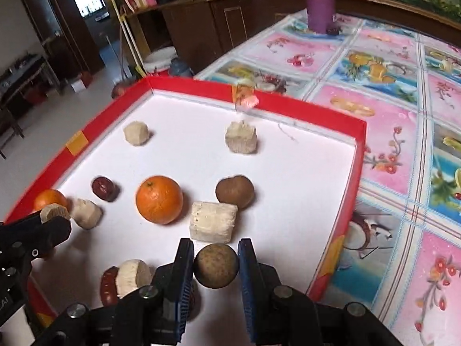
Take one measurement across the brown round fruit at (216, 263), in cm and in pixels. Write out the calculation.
Actual size ≈ 2.4 cm
Opposite edges: (216, 243), (216, 289)
Size in the image = 289 - 243 = 46 px
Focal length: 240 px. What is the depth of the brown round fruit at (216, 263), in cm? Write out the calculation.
Distance from the camera = focal length * actual size / size in the image = 240 * 2.4 / 46 = 12.5 cm
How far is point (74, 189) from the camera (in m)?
0.22
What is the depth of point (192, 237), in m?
0.15
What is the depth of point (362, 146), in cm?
16.0
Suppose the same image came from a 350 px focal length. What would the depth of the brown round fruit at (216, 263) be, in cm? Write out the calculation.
Distance from the camera = focal length * actual size / size in the image = 350 * 2.4 / 46 = 18.3 cm
